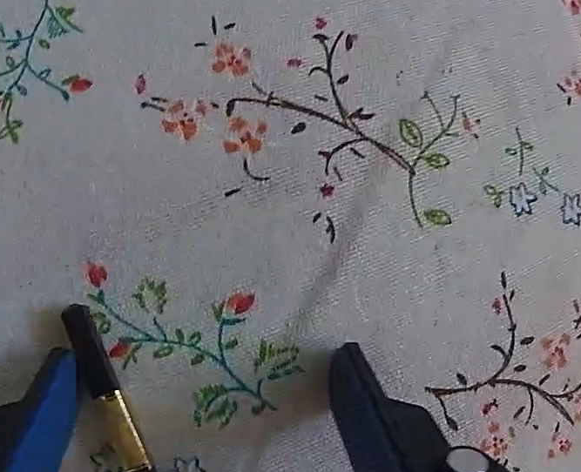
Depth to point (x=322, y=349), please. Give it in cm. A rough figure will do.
about 12 centimetres
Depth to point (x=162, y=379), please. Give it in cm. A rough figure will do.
about 11 centimetres
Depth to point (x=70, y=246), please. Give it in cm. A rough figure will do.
about 11 centimetres
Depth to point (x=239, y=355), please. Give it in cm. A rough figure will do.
about 11 centimetres
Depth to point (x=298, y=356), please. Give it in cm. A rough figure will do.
about 12 centimetres
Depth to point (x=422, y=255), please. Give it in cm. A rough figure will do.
about 12 centimetres
